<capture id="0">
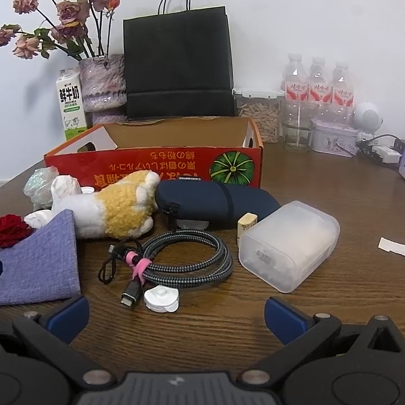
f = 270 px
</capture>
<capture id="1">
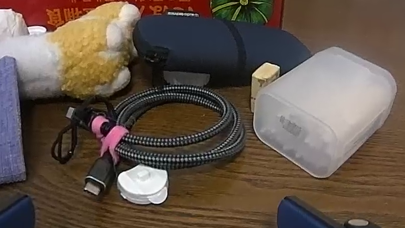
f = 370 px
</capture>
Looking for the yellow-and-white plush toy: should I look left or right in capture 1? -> Left.
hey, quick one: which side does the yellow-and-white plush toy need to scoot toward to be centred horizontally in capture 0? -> Right.
